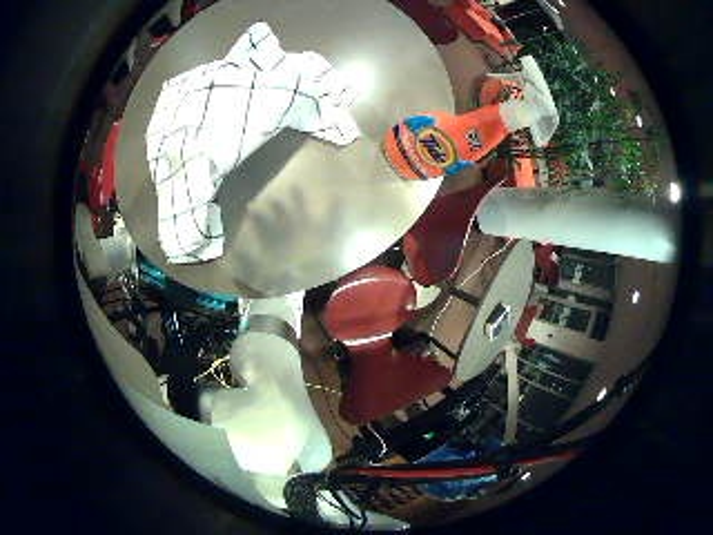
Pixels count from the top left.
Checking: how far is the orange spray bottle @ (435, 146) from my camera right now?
About 21.9 cm
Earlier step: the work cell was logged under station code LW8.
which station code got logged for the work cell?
The work cell was logged under station code LW8.
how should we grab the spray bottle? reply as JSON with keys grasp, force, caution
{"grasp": "around the body, below the spray head", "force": "moderate", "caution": "keep clear of the trigger and keep it upright once lifted"}
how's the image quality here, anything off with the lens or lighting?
Strong fisheye distortion with dark corners, and there's bright glare on the tabletop.
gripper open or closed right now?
Can't tell, no jaws clearly visible
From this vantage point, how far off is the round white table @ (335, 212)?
About 28.8 cm
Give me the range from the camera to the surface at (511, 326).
About 89.2 cm
